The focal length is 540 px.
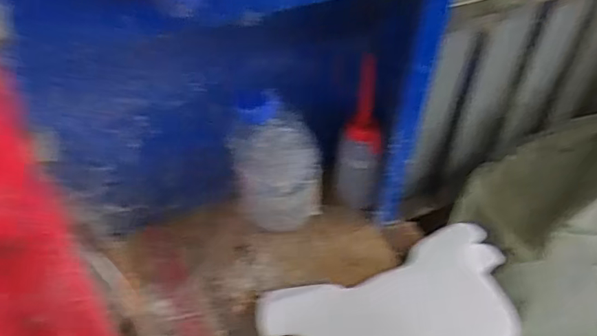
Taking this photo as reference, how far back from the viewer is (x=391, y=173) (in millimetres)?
560

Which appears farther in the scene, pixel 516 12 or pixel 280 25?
pixel 516 12

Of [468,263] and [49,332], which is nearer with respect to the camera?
[49,332]

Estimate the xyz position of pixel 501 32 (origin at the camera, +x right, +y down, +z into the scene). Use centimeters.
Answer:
(26.0, -17.4, 69.2)

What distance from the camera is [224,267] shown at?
1.859 feet

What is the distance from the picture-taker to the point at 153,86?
500 mm

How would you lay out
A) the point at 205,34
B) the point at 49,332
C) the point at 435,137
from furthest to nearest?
the point at 435,137
the point at 205,34
the point at 49,332

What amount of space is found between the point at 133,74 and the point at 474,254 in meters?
0.393

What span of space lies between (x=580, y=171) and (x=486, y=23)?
0.891 feet

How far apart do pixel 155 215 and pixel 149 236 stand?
2.4 cm

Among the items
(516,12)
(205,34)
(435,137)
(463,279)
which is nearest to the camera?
(205,34)

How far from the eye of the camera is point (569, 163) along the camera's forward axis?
79.2 cm

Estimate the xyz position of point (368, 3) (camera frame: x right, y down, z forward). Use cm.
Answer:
(6.6, -15.6, 51.4)

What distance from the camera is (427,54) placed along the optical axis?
1.548ft

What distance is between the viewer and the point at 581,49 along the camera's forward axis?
2.666 ft

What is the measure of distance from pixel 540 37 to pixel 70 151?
628mm

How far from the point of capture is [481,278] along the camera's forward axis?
1.848ft

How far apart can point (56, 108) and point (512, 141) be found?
70.2cm

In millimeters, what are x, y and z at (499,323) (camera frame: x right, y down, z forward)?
(199, 154, 535)

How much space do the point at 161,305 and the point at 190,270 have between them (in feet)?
0.158

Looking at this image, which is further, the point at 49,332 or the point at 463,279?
the point at 463,279

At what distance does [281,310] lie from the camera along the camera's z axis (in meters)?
0.523

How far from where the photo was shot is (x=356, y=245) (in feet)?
1.930
